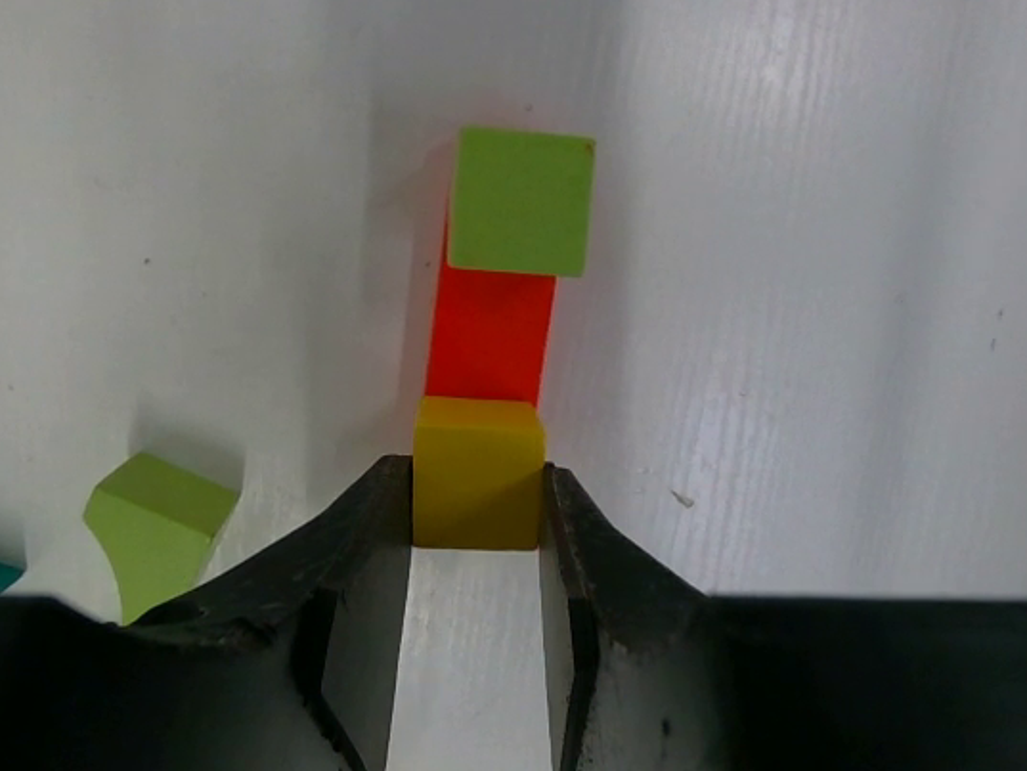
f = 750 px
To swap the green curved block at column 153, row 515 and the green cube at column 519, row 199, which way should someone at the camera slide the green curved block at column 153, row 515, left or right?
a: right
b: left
a: right

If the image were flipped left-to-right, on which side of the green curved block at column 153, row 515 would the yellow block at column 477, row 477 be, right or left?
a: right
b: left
b: left

